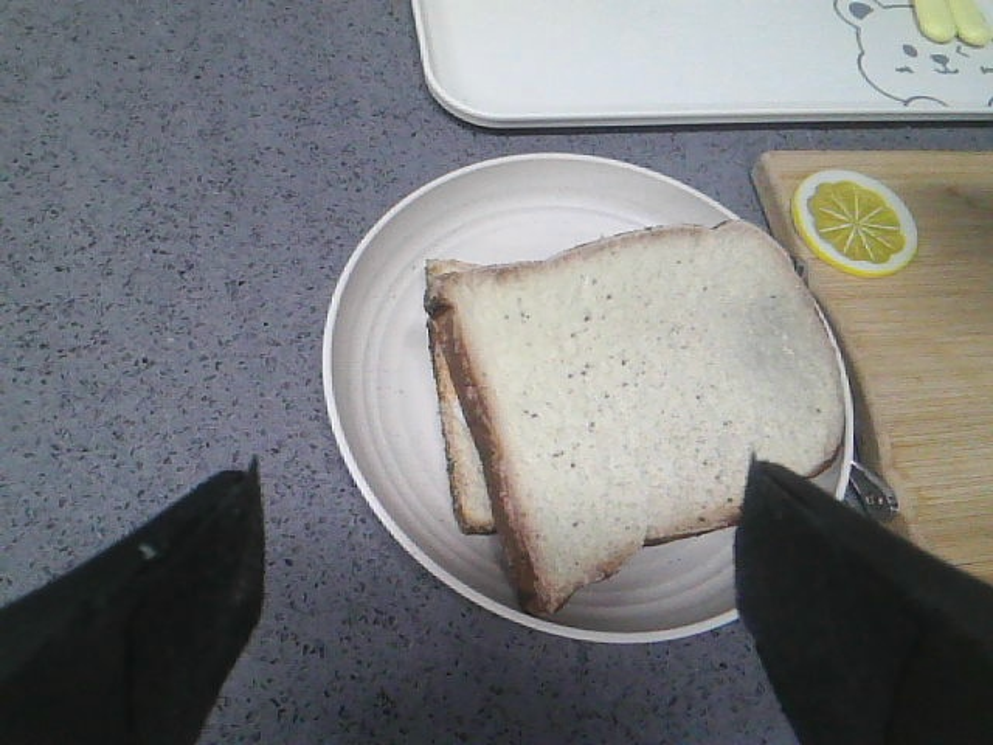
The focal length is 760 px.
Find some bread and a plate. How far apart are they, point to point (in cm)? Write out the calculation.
Bread: pixel (626, 368), depth ≈ 25.7 cm
Plate: pixel (515, 208), depth ≈ 33.5 cm
Offset across the image ≈ 7.6 cm
Depth offset = 33.5 - 25.7 = 7.8 cm
Distance = √(offset across the image² + depth offset²) = √(7.6² + 7.8²) = 10.9 cm
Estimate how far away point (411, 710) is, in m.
0.24
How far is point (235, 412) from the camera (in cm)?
28.0
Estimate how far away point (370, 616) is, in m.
0.25
